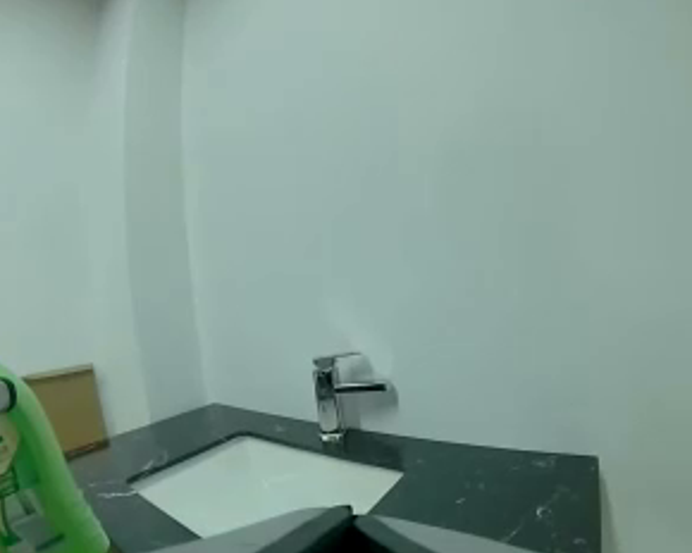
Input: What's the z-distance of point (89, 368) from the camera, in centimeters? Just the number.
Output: 110
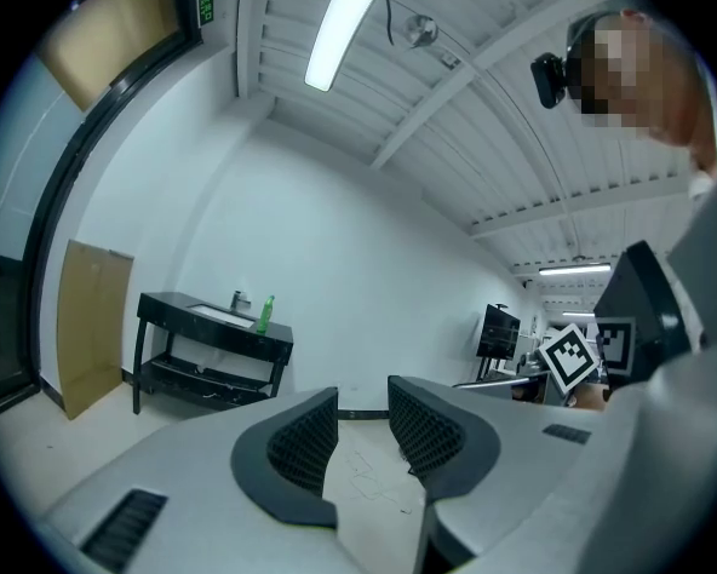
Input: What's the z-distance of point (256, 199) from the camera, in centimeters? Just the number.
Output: 153
